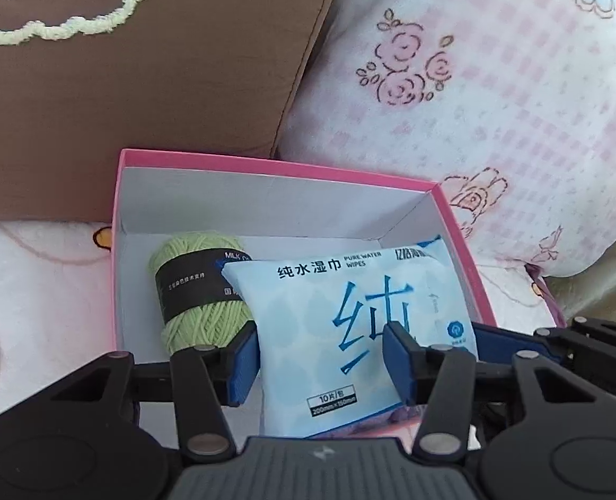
How far apart are point (x=73, y=239) and point (x=596, y=9) in real space, point to point in centimeters?
=> 52.2 centimeters.
Less than 10 centimeters from the camera: is that where point (x=73, y=239) is?
=> No.
Need depth of point (x=172, y=330) from the camera. Report lengths in centimeters.
=> 25.5 centimeters.
Which is the far one, point (x=57, y=12) or point (x=129, y=211)?
=> Point (x=129, y=211).
